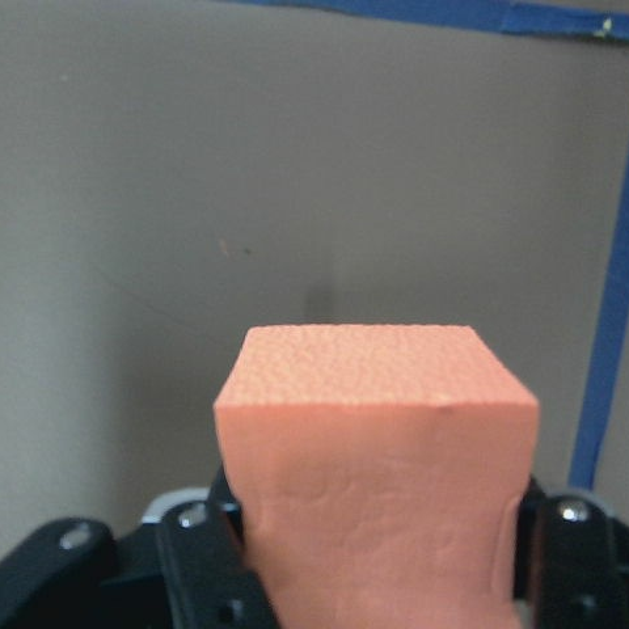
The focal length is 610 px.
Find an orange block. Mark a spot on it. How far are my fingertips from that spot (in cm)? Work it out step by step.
Where the fingertips would meet: pixel (365, 461), depth ≈ 15.9 cm
Orange block: pixel (379, 442), depth ≈ 11.2 cm
Ahead = object depth - fingertip depth = 11.2 - 15.9 = -4.7 cm
Right of the fingertips ≈ -0.1 cm
Down from the fingertips ≈ -1.5 cm
Straight-line distance = sqrt(ahead^2 + right^2 + down^2) = sqrt((-4.7)^2 + (-0.1)^2 + (-1.5)^2) = 4.9 cm
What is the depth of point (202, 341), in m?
0.209
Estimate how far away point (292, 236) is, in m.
0.202
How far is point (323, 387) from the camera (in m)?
0.119
